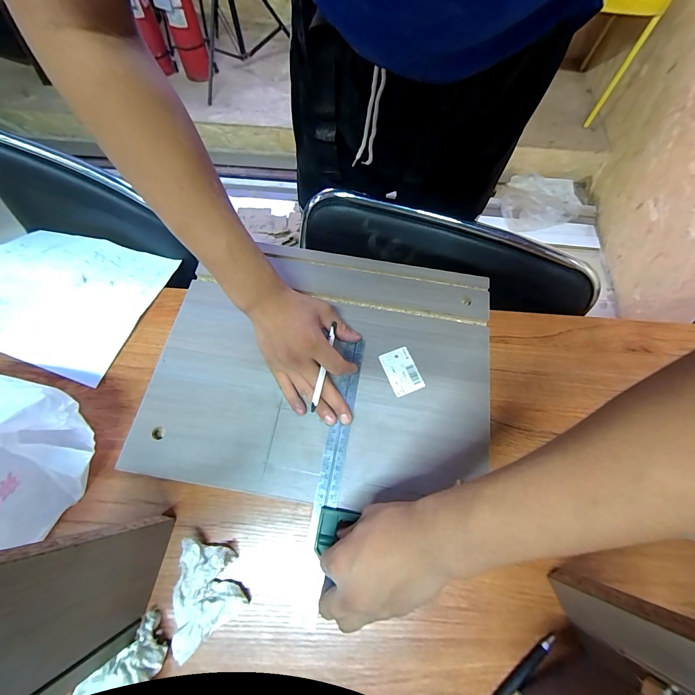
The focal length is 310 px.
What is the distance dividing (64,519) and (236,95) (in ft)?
5.742

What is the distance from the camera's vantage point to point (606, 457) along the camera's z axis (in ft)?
0.554

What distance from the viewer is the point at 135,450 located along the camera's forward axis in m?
0.355

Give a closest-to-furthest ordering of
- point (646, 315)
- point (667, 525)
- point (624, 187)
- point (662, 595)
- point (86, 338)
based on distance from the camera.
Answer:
point (667, 525)
point (662, 595)
point (86, 338)
point (646, 315)
point (624, 187)

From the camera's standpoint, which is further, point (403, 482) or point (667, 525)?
point (403, 482)

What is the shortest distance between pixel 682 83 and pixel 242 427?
168.4 cm

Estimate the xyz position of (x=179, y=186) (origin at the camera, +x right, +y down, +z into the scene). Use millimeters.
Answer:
(-155, -149, 291)

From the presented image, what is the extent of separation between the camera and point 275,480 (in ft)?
1.142

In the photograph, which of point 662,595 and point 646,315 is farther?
point 646,315

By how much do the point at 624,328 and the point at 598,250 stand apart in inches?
46.94

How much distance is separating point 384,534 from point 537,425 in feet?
0.859

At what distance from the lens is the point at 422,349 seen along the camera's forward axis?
1.355 ft

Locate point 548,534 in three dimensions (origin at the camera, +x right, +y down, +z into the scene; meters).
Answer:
(0.118, 0.110, 0.185)

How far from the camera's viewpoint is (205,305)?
0.426m

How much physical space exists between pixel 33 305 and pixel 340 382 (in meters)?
0.431

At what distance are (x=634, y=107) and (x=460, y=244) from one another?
1437mm

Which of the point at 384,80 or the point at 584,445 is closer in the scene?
the point at 584,445

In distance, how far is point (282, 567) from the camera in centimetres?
33.6

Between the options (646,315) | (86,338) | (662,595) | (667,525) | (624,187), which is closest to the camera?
(667,525)

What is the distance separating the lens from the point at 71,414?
0.311 metres

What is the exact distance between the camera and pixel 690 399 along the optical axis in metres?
0.152

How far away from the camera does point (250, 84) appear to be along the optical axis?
1496 millimetres

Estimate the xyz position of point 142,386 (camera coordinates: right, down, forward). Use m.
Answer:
(-0.263, 0.049, 0.403)
